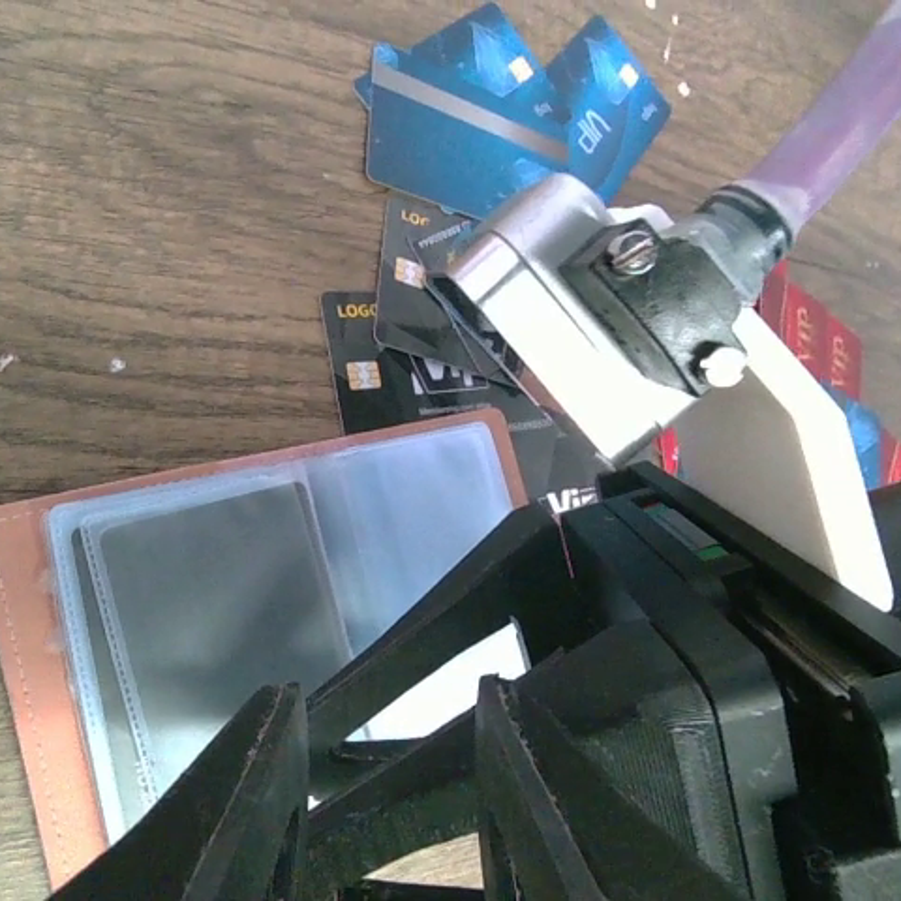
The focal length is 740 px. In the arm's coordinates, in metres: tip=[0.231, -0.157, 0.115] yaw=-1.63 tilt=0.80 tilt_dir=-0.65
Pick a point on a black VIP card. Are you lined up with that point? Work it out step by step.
Black VIP card: at (387, 385)
Spot straight below the gripper: (195, 673)
Offset right in the image: about 0.059 m
Offset up in the image: about 0.083 m
Image right, in the arm's axes = (cos(yaw), sin(yaw)) = (cos(-1.63), sin(-1.63)) = (-0.059, -0.998)
Image up, in the arm's axes = (-sin(yaw), cos(yaw)) = (0.998, -0.059)
Move = offset right * image right + offset up * image up = 0.059 * (-0.059, -0.998) + 0.083 * (0.998, -0.059) = (0.079, -0.064) m
Target = tip + move = (0.231, -0.157) + (0.079, -0.064) = (0.310, -0.221) m
Distance to move = sqrt(0.079^2 + (-0.064)^2) = 0.102 m
Lined up (within 0.02 m)? 0.102 >= 0.02, so no
